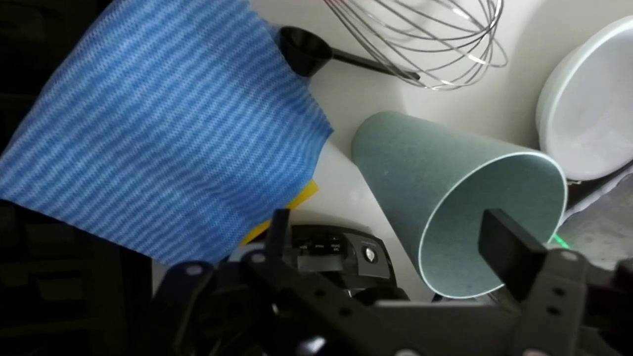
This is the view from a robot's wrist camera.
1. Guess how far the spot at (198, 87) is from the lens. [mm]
~203 millimeters
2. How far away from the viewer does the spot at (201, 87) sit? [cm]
~20.4 centimeters
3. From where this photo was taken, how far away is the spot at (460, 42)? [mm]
~267 millimeters
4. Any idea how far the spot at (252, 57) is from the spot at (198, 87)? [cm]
~3.6 centimeters
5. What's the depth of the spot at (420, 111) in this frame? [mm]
~292 millimeters
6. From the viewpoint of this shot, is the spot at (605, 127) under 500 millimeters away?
Yes
